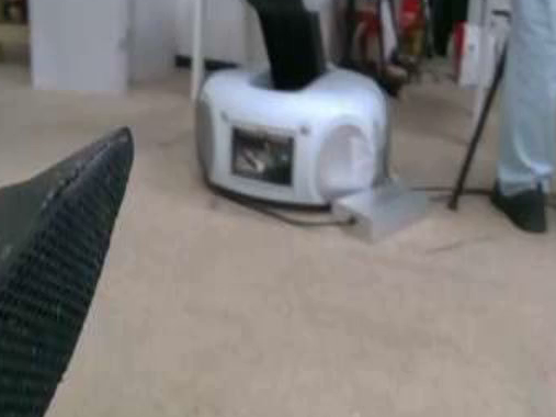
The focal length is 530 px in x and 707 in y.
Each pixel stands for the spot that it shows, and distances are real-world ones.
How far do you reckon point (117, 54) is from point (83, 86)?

roughly 0.5 ft

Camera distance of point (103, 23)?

Point (103, 23) sits about 6.8 ft away.

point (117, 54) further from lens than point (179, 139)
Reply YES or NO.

YES

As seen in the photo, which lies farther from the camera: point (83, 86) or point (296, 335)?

Point (83, 86) is deeper.

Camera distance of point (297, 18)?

About 4.2 ft from the camera.

